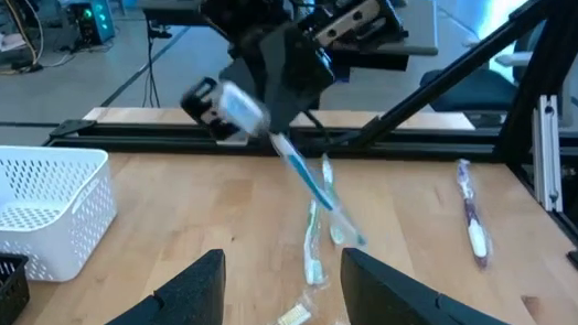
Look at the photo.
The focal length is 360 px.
wrist image vertical delta from the gripper's centerline to the toothbrush located at (x=295, y=317)	160 mm down.
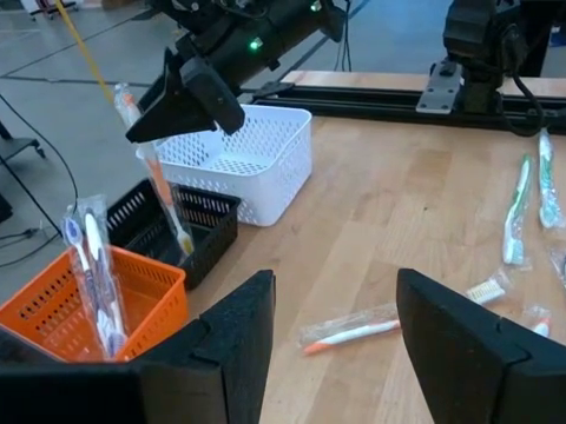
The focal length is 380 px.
wrist image vertical delta from the gripper's centerline to the orange bin located at (x=41, y=313)	166 mm down.
